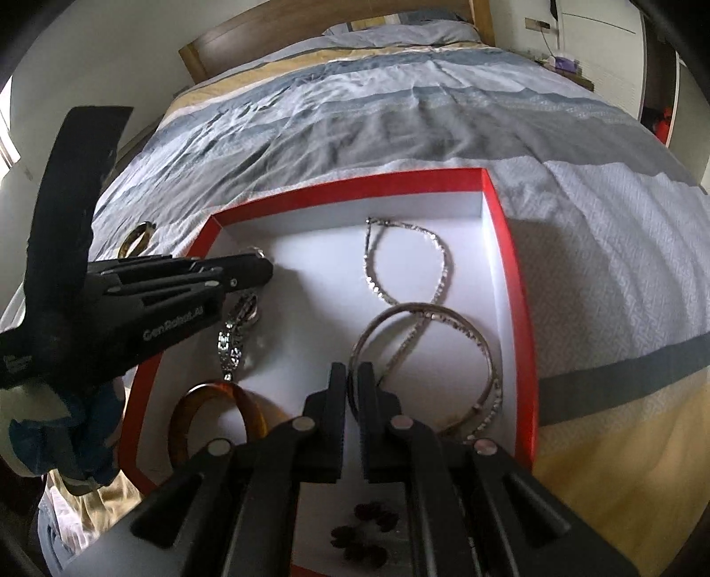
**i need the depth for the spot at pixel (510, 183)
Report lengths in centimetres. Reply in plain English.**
From the viewpoint of this photo, the spot at pixel (510, 183) is 16.7 centimetres away.

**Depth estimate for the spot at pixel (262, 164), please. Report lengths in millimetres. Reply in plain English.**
In camera coordinates, the spot at pixel (262, 164) has a depth of 287 millimetres.

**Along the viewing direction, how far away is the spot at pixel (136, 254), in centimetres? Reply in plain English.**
Measured from the camera, the spot at pixel (136, 254) is 27.0 centimetres away.

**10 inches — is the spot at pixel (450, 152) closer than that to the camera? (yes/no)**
Yes

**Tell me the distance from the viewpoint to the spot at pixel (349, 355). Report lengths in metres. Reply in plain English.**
The distance from the camera to the spot at pixel (349, 355) is 0.138 metres.

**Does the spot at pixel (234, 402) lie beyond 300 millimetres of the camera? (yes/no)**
No

